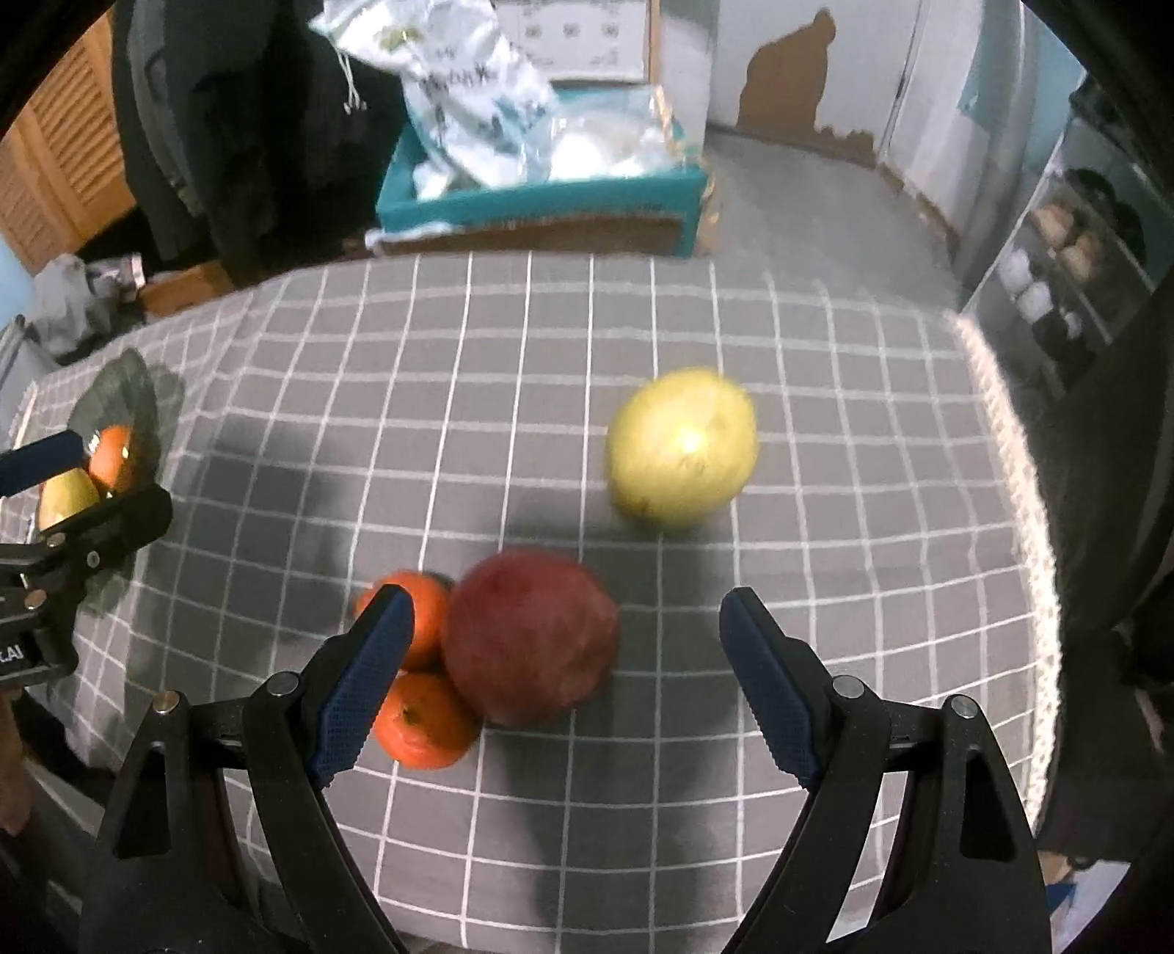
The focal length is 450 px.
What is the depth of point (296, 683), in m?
0.067
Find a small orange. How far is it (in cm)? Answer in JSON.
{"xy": [425, 726], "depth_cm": 15.3}
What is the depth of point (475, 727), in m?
0.170
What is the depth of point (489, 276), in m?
0.281
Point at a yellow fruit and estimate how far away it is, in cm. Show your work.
Pixel: (682, 442)
Opposite edges: (673, 373), (689, 525)
Size in the image = √((689 − 673)² + (525 − 373)²) = 153 px
Actual size ≈ 6.8 cm
Distance from the camera = focal length × actual size ÷ size in the image = 450 × 6.8 ÷ 153 = 20.0 cm
